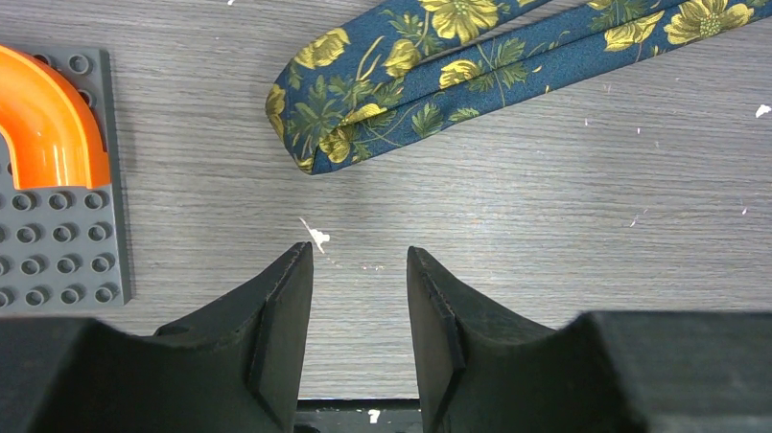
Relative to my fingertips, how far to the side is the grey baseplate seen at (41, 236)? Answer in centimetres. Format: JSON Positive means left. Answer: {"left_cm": 15.5}
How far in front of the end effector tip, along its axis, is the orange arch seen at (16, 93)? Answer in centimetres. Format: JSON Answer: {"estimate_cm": 6.7}
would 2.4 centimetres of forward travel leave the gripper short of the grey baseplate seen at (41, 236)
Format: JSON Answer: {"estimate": true}
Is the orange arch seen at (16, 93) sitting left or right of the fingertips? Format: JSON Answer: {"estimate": "left"}
